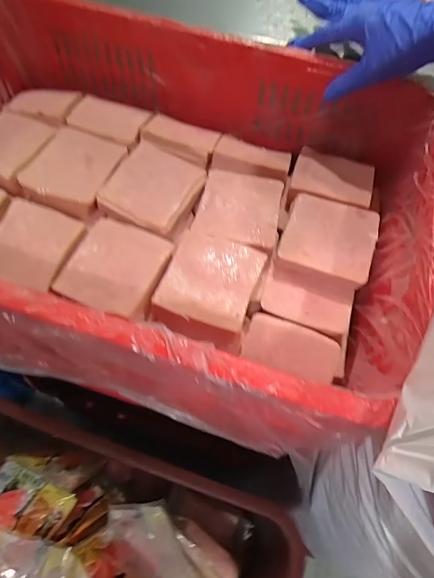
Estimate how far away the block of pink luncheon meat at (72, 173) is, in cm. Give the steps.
Endpoints: (90, 134), (47, 206)
True span ≈ 9.6 cm
Apparent span = sqrt((90 - 47)^2 + (206 - 134)^2) = 84 px
Focal length ≈ 380 px
Distance = focal length * true span / apparent span = 380 * 9.6 / 84 = 43.4 cm
